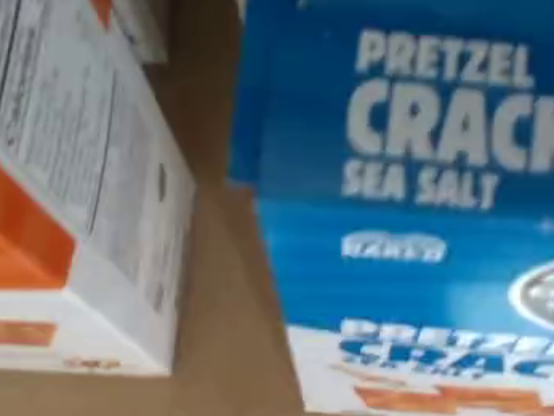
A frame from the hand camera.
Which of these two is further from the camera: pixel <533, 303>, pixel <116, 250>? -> It would be pixel <116, 250>.
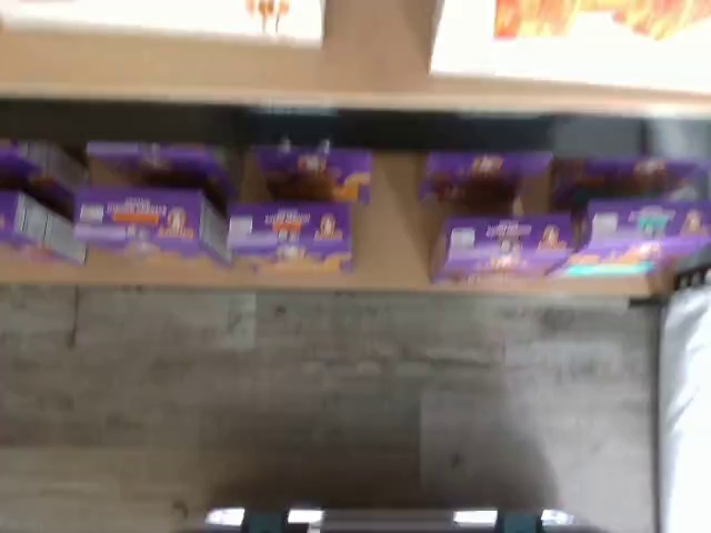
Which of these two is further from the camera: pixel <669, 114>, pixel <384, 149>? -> It would be pixel <384, 149>.
